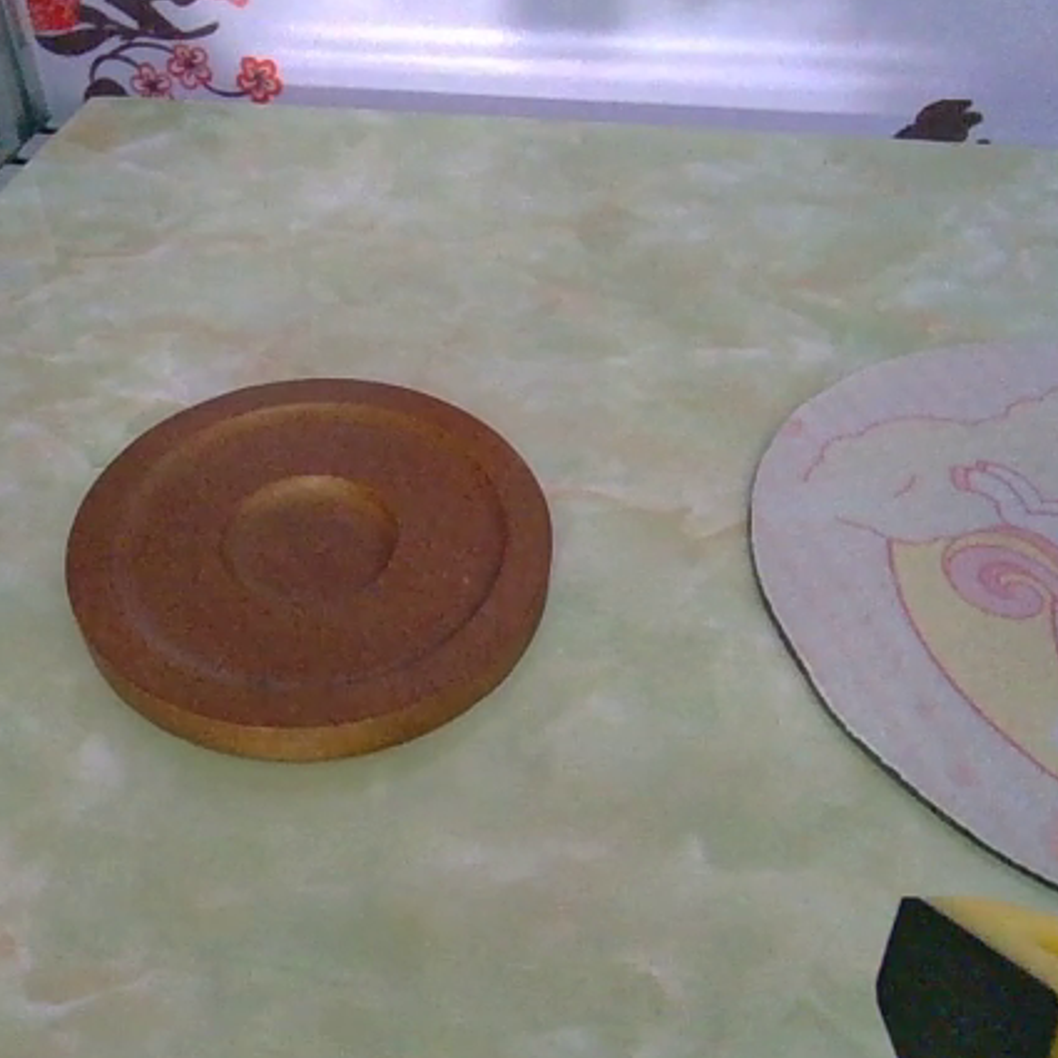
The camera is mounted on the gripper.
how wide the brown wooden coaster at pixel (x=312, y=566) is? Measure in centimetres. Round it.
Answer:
11
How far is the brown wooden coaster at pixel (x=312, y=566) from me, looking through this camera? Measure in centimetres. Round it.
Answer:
22
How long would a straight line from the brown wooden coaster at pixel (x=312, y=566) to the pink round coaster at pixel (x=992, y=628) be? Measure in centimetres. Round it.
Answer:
15
